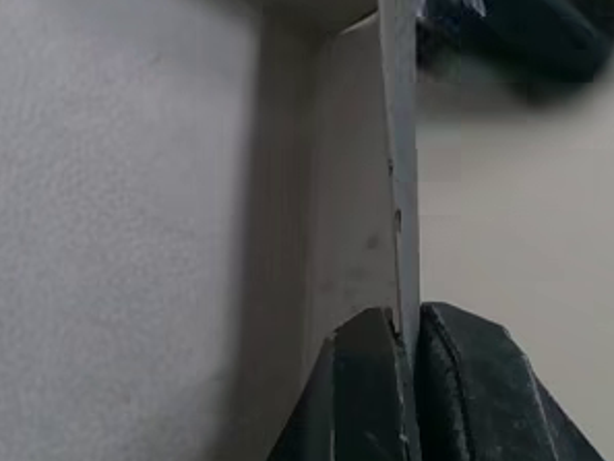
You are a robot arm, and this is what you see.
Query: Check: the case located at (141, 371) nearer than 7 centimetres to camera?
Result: No
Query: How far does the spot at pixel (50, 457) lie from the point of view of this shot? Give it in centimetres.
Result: 9.2 centimetres
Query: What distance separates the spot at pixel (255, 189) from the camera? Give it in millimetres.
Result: 127 millimetres
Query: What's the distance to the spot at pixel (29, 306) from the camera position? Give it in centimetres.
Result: 10.1 centimetres
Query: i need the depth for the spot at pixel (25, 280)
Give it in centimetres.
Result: 10.3 centimetres
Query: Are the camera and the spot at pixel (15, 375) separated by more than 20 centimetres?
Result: No
